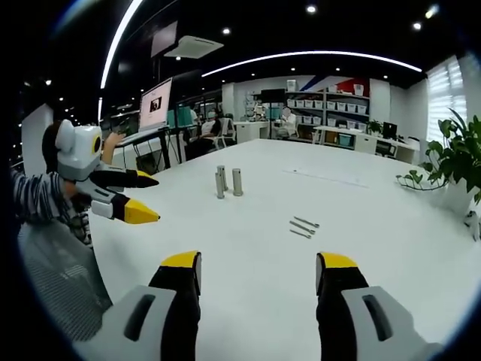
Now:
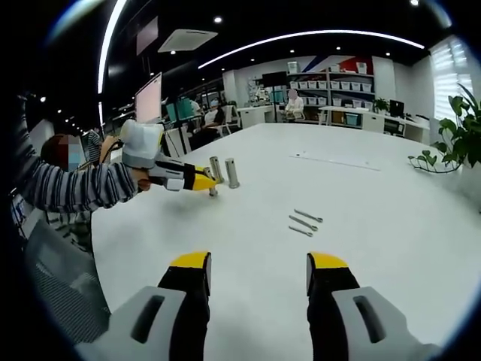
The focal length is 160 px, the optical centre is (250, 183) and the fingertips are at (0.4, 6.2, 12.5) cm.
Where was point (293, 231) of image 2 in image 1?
[294, 234]
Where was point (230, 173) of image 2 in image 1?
[235, 182]
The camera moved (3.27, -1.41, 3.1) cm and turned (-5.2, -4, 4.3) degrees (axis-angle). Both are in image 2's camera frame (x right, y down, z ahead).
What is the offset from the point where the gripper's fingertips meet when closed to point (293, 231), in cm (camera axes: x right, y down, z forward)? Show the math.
Same point in image 1: (294, 234)
Lens distortion: small
With the camera's turn undone = (294, 234) rotated by (5.2, 4, -4.3) degrees = (308, 216)
Parallax in x = 308 − 293 = 15 px
Pixels from centre = 308 − 250 = 58 px
Depth = (focal length × move right − pixels from centre × move ahead) / parallax = (160 × 3.27 − 58 × 3.1) / 15 = (523.2 − 179.8) / 15 = 343.4 / 15 = 22.9 cm
Right of the camera ≈ 6.6 cm
Down from the camera ≈ 7.3 cm
From the fingertips = (right, down, depth) − fingertips = (6.6, 7.3, 22.9) − (0.4, 6.2, 12.5) = (6.2, 1.1, 10.4) cm
Between the fingers? no
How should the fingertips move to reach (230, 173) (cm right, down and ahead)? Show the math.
Same point in image 1: (235, 182)
Lens distortion: small
With the camera's turn undone = (235, 182) rotated by (5.2, 4, -4.3) degrees = (246, 168)
Parallax in x = 246 − 230 = 16 px
Pixels from centre = 246 − 250 = -4 px
Depth = (focal length × move right − pixels from centre × move ahead) / parallax = (160 × 3.27 − (-4) × 3.1) / 16 = (523.2 − (-12.4)) / 16 = 535.6 / 16 = 33.5 cm
Right of the camera = (x − centre x) × depth / focal length = (230 − 250) × 33.5 / 160 = -4.2 cm
Down from the camera = (y − centre y) × depth / focal length = (173 − 183) × 33.5 / 160 = -2.1 cm
From the fingertips = (right, down, depth) − fingertips = (-4.2, -2.1, 33.5) − (0.4, 6.2, 12.5) = (-4.6, -8.3, 21.0) cm
Between the fingers? no
